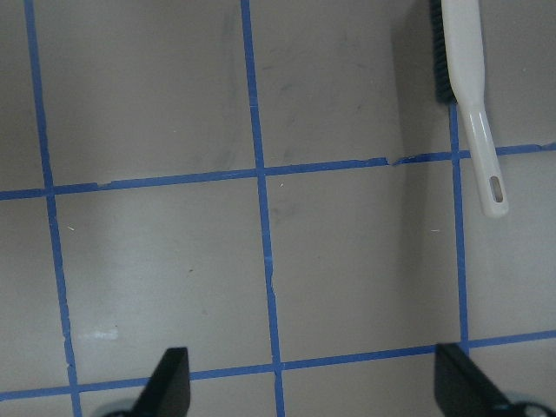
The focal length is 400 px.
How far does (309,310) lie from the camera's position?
19.43 inches

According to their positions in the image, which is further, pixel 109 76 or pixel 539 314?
pixel 539 314

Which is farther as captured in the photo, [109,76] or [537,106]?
[537,106]

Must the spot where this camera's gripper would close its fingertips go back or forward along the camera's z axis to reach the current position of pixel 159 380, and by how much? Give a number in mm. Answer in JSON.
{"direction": "back", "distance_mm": 40}

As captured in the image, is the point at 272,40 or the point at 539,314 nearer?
the point at 272,40

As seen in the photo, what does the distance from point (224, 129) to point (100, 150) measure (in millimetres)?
145

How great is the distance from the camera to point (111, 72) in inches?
18.06

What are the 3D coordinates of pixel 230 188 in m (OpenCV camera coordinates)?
(-0.063, -0.020, 0.477)

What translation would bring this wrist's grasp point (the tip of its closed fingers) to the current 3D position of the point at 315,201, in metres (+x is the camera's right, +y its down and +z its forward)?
(0.028, -0.065, 0.325)

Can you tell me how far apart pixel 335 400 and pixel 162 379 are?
1.449 feet

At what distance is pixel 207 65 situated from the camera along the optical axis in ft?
1.527

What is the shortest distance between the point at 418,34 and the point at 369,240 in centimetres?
25.3

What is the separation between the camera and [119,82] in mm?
460

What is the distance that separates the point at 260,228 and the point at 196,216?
3.01 inches

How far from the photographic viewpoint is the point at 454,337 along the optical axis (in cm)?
50.8

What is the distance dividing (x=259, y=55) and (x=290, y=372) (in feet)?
1.264

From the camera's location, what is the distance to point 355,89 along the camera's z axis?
18.84 inches

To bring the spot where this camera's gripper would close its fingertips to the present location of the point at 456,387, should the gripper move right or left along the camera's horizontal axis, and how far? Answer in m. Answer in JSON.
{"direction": "right", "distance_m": 0.044}

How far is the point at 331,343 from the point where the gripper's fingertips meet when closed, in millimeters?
360

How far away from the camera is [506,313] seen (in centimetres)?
51.0

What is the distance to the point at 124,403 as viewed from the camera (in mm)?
487

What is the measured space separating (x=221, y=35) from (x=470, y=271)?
1.365 feet

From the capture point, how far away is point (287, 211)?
1.586 ft

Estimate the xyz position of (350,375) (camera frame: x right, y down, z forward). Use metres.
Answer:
(0.084, 0.213, 0.503)

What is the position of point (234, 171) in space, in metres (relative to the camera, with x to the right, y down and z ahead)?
(-0.058, -0.041, 0.476)
